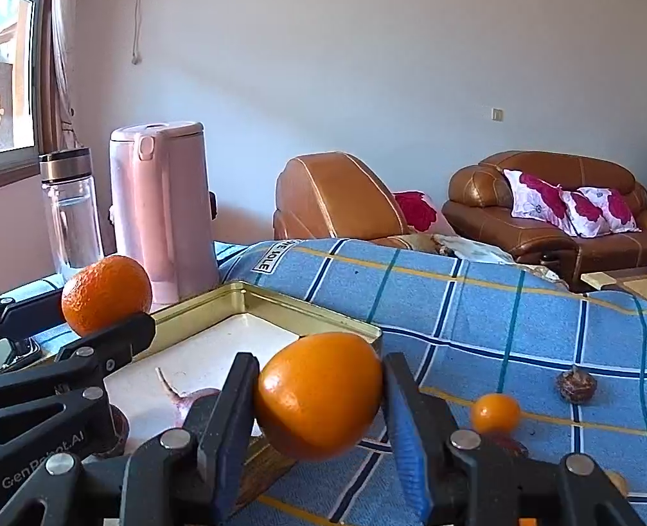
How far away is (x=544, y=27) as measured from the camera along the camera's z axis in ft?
7.896

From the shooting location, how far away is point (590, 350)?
1.070ft

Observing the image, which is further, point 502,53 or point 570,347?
point 502,53

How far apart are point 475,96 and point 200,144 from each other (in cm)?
265.0

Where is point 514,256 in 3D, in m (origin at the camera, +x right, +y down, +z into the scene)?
(0.998, -0.034, 1.888)

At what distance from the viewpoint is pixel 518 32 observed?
7.875ft

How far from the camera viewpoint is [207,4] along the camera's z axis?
80.15 inches

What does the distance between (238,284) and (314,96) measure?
2.229 m

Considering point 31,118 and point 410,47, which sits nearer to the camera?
point 31,118

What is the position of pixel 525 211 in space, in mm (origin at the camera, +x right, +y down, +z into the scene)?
(1236, -314, 2172)

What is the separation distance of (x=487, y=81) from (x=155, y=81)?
231.6 cm

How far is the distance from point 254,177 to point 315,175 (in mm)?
1142

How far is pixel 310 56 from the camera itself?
2282 millimetres

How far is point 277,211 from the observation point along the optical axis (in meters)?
2.266

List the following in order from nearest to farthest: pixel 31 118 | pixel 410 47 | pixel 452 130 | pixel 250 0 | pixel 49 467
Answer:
pixel 49 467, pixel 31 118, pixel 250 0, pixel 410 47, pixel 452 130

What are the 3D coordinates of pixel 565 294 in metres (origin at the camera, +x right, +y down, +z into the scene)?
(0.260, 0.034, 0.366)

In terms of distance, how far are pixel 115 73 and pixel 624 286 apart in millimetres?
3000

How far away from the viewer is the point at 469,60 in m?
2.437

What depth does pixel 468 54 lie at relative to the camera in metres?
2.421

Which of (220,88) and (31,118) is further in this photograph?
(220,88)

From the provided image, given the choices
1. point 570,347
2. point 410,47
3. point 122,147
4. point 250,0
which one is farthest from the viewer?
point 410,47

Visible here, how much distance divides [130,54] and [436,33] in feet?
6.763

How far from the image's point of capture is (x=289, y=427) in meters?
0.097
